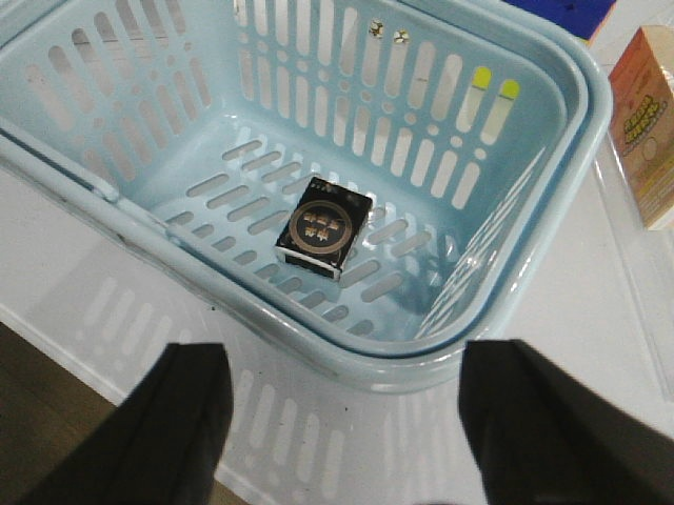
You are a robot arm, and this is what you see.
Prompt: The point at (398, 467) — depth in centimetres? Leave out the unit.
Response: 35.3

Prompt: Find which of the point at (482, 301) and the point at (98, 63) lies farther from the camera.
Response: point at (98, 63)

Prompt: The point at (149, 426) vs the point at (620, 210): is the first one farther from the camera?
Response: Nope

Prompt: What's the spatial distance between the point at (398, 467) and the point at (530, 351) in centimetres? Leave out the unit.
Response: 28.1

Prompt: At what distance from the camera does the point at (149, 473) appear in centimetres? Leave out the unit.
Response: 7.6

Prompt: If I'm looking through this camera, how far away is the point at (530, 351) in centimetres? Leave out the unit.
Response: 10.5

